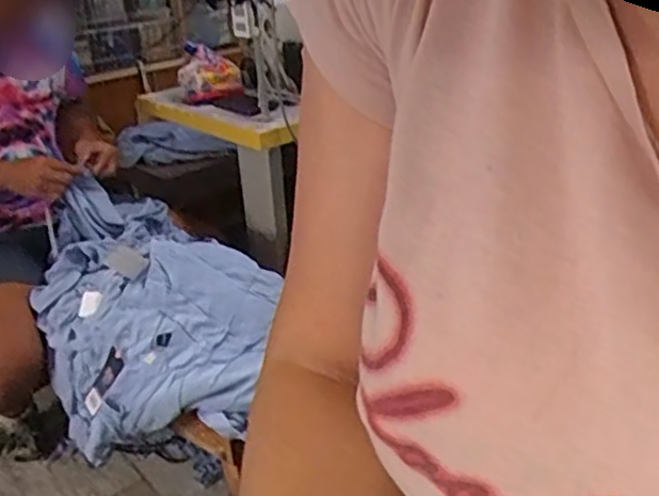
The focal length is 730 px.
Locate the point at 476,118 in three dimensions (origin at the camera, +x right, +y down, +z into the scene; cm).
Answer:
(4.6, -4.0, 22.5)

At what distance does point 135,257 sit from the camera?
1.270 m

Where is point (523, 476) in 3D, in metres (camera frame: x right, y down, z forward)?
(0.057, 0.067, 0.215)

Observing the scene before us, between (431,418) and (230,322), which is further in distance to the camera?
(230,322)

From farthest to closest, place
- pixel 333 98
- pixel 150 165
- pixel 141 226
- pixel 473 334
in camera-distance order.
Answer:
pixel 150 165 > pixel 141 226 > pixel 333 98 > pixel 473 334

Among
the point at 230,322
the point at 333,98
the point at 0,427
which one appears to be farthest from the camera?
the point at 0,427

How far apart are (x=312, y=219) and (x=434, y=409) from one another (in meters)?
0.128

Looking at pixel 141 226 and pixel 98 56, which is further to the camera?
pixel 98 56

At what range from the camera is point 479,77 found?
223mm

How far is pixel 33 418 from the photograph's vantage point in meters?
1.792

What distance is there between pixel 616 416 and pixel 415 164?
10.0 cm

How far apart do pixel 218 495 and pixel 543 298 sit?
4.994 feet

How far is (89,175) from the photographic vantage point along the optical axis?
1.599 metres

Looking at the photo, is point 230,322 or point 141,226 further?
point 141,226

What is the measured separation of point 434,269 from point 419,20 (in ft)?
0.267

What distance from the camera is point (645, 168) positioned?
0.638 feet

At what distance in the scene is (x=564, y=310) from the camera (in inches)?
8.12

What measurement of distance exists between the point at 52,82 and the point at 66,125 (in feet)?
0.340

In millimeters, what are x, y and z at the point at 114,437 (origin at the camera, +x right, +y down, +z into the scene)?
(-336, 297, 1165)

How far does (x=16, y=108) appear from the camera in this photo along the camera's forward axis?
162.0 cm

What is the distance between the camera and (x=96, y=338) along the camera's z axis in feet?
3.989

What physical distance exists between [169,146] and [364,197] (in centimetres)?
213.2

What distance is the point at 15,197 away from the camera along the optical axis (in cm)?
156.8
